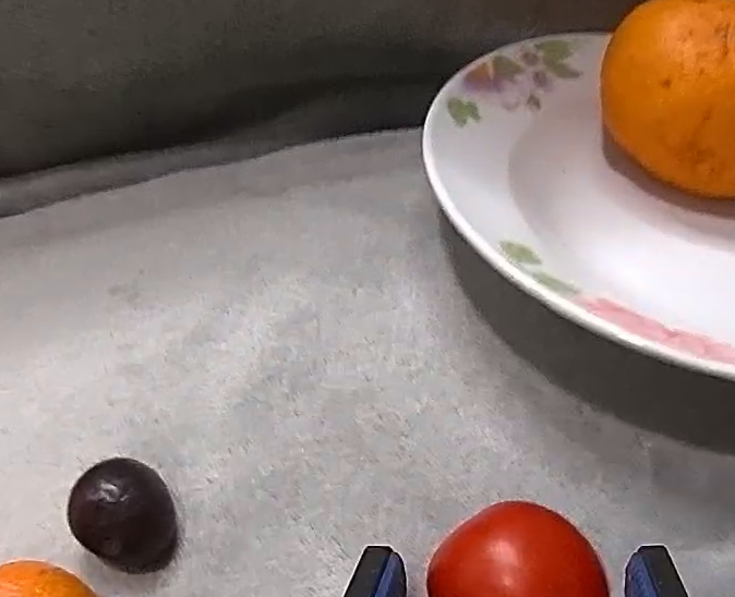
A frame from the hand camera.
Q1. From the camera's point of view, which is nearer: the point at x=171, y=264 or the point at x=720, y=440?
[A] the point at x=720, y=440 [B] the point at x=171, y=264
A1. [A]

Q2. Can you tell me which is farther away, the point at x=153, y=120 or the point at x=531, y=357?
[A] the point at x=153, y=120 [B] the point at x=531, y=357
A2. [A]

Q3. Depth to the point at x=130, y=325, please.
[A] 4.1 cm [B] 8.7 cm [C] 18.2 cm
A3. [C]

